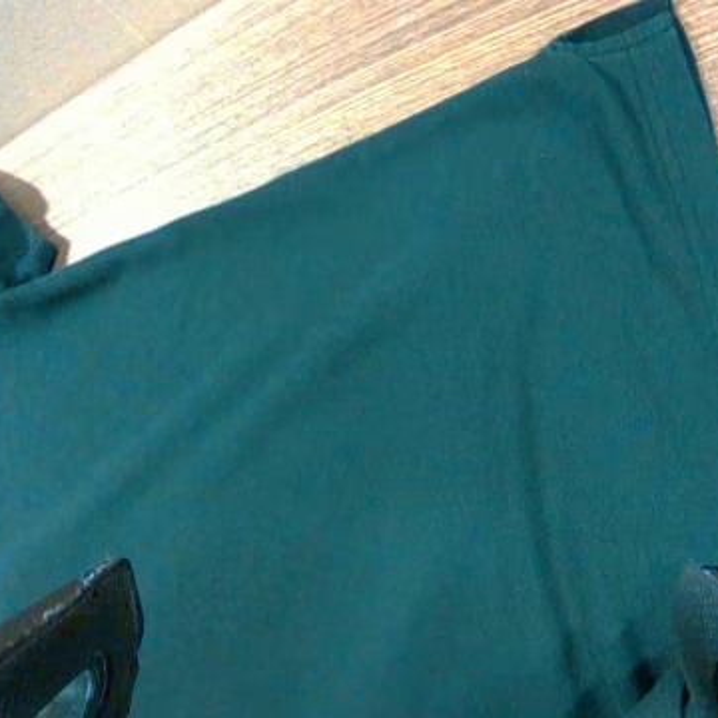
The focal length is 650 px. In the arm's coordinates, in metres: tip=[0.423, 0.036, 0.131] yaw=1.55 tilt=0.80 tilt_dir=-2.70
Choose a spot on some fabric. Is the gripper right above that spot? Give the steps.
Fabric: pixel (399, 399)
Where the gripper would land: (596, 561)
Gap right in the image ≈ -0.075 m
Gap up in the image ≈ 0.061 m
Image right, in the arm's axes = (cos(yaw), sin(yaw)) = (cos(1.55), sin(1.55)) = (0.021, 1.000)
Image up, in the arm's axes = (-sin(yaw), cos(yaw)) = (-1.000, 0.021)
Move = gap right * image right + gap up * image up = -0.075 * (0.021, 1.000) + 0.061 * (-1.000, 0.021) = (-0.063, -0.074) m
Goal = tip + move = (0.423, 0.036) + (-0.063, -0.074) = (0.360, -0.038) m
Length of the move = sqrt((-0.063)^2 + (-0.074)^2) = 0.097 m
Lined up (within 0.02 m)? 0.097 >= 0.02, so no
